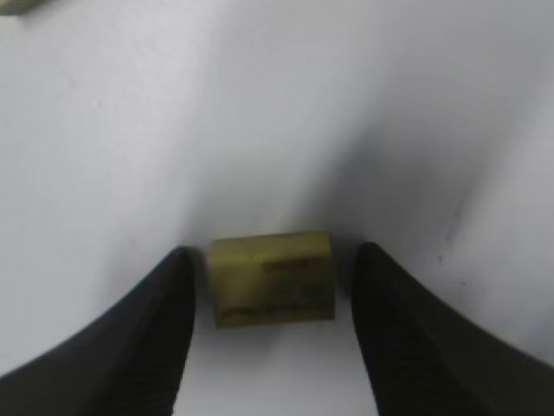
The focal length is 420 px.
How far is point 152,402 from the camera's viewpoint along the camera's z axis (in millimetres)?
83

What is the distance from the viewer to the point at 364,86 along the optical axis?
0.323 ft

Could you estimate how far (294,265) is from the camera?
10.5 centimetres

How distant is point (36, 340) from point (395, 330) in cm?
9.9

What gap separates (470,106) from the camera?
10.1cm

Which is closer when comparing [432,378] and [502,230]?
[432,378]

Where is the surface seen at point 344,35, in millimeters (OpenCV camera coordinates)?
(15, -35, 95)

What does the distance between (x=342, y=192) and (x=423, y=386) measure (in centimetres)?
4.9

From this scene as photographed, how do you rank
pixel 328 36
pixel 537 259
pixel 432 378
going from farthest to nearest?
pixel 537 259, pixel 328 36, pixel 432 378

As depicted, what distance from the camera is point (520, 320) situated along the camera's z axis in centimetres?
12.1

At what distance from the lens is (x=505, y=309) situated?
12.0cm

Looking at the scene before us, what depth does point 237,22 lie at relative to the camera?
0.093 meters

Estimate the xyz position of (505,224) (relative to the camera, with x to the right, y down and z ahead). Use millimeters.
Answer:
(59, 8, 111)

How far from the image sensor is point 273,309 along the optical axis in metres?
0.109

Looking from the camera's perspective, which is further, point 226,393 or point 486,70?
point 226,393

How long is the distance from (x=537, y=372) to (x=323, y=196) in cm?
5.8
